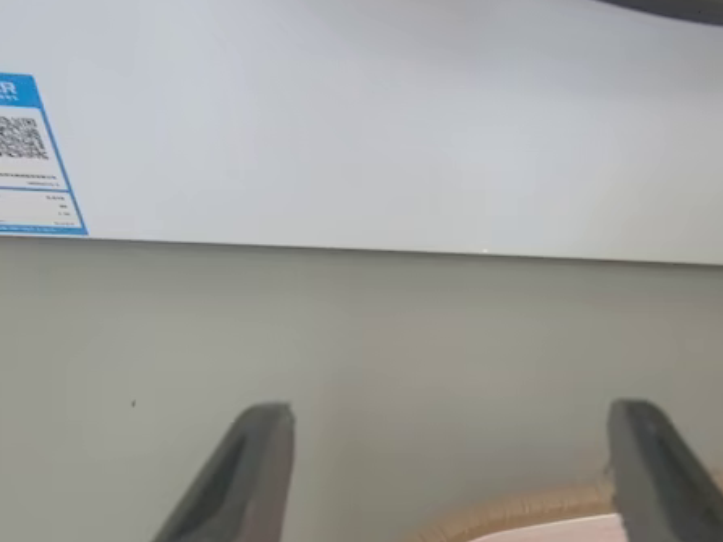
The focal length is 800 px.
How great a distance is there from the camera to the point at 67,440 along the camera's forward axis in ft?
1.224

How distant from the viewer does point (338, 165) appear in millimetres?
363

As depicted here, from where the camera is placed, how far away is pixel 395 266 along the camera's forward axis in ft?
1.426

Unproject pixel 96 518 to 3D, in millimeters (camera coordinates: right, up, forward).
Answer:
(-117, -110, 357)

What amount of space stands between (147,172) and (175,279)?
0.073 metres

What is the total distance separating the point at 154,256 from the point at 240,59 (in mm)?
151

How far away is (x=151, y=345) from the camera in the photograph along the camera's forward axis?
1.312ft

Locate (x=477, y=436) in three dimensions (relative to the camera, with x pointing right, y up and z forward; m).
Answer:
(0.059, -0.084, 0.391)

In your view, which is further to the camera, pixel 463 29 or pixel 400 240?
pixel 400 240

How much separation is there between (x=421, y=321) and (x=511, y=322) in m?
0.051

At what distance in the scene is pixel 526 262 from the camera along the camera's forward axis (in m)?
0.446

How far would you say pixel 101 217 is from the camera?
39.5cm

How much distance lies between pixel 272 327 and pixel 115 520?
0.116 m

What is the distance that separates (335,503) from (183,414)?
84 mm

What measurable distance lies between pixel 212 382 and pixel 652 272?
0.852ft

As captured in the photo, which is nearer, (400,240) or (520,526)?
(520,526)

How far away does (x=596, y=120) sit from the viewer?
1.103 ft

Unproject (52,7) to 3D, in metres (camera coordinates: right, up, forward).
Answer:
(-0.105, 0.090, 0.286)

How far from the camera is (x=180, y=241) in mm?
413

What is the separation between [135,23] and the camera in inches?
11.49
